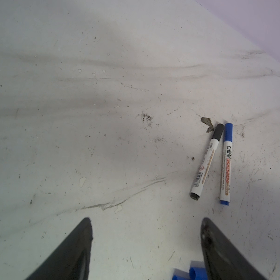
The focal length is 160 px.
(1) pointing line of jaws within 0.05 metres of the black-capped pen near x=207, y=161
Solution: No
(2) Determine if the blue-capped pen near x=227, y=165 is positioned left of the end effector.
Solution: No
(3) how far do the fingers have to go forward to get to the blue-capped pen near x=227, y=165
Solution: 15.9 centimetres
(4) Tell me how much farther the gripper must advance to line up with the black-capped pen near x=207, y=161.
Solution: 15.0 centimetres
